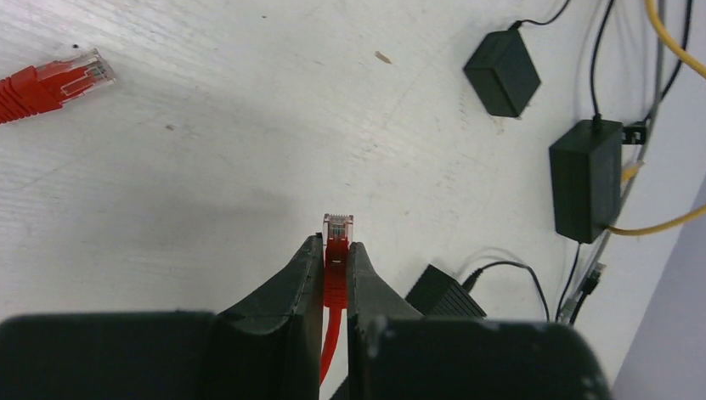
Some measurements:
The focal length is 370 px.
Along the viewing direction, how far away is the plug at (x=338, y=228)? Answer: Around 13.9 centimetres.
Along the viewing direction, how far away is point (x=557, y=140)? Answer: Around 34.1 centimetres.
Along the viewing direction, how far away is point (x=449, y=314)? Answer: Around 27.6 centimetres.
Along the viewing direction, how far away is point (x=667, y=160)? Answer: Around 51.2 centimetres.
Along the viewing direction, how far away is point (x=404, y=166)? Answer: Around 24.9 centimetres.
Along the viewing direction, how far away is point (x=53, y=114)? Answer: Around 14.2 centimetres.
